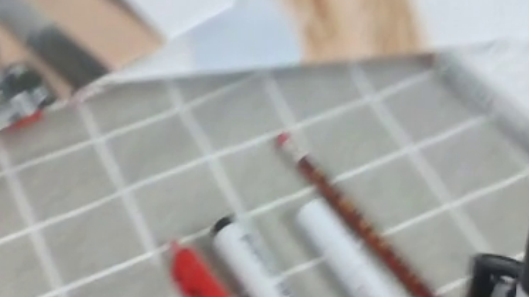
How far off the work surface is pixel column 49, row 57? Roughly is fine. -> roughly 2 centimeters
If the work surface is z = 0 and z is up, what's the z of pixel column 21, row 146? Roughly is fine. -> roughly 0 centimeters
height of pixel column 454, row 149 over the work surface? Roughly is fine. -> roughly 0 centimeters
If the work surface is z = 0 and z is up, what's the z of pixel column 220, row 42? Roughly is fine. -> roughly 2 centimeters
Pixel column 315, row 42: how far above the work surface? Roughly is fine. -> roughly 2 centimeters
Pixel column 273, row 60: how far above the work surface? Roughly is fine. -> roughly 2 centimeters
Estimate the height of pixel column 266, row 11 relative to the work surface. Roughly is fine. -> roughly 2 centimeters
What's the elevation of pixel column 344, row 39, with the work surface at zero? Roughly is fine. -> roughly 2 centimeters
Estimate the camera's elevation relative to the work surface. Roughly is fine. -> roughly 35 centimeters
